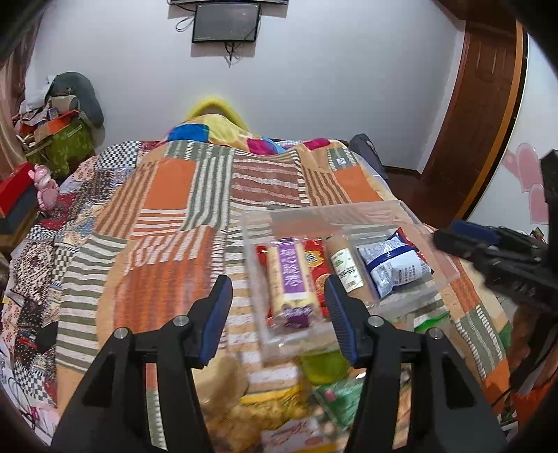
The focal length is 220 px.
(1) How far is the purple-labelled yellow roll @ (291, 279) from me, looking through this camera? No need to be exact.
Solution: 8in
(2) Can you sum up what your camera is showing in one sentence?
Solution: A clear plastic bin holding several packaged items sits on a striped, patterned cloth, with more packages in front of it, dark gripper fingers at the bottom edge, and a room with a wooden door behind.
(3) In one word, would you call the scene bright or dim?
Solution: Bright
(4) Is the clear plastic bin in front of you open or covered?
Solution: Open at the top
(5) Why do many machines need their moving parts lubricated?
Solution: Lubrication reduces friction and wear between parts that rub together.
